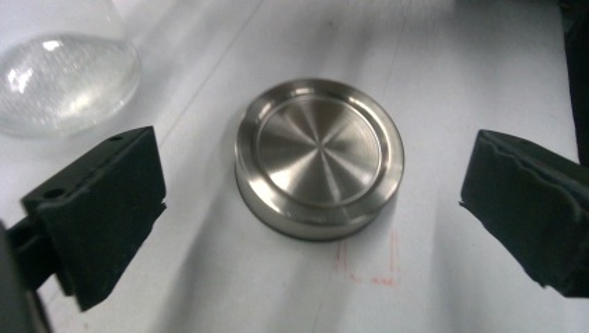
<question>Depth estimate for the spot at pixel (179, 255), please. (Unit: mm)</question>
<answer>121</answer>
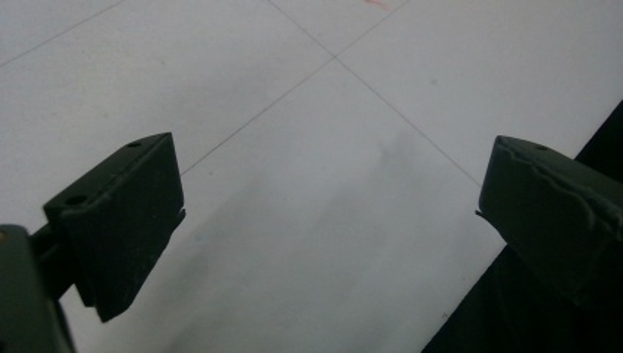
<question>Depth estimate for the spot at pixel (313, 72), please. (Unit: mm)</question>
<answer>150</answer>
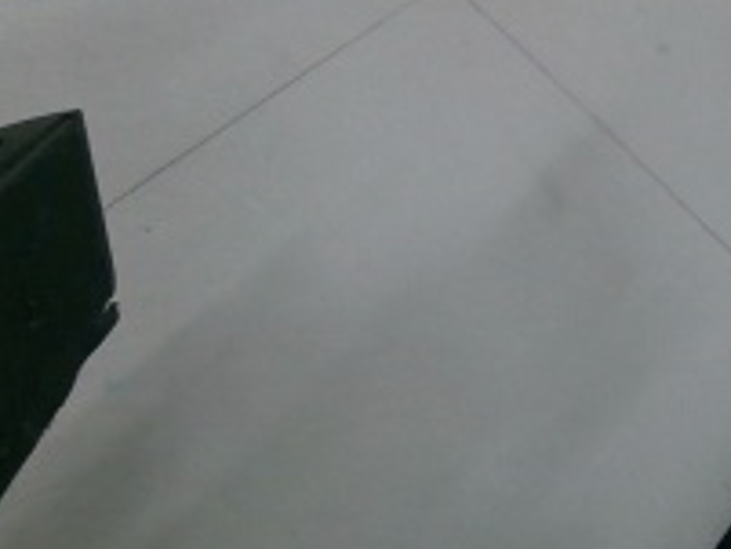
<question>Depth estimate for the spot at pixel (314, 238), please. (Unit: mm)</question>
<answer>139</answer>
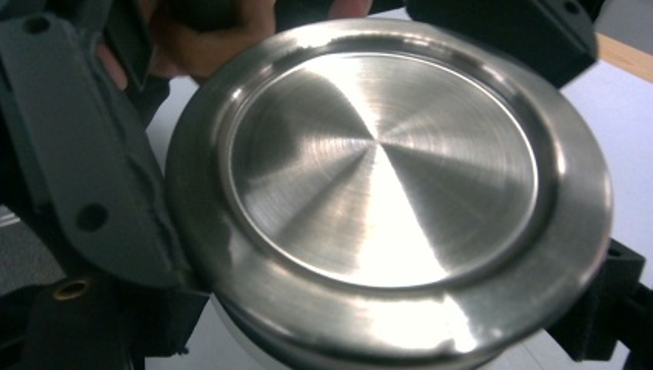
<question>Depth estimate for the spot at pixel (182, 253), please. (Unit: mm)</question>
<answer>61</answer>
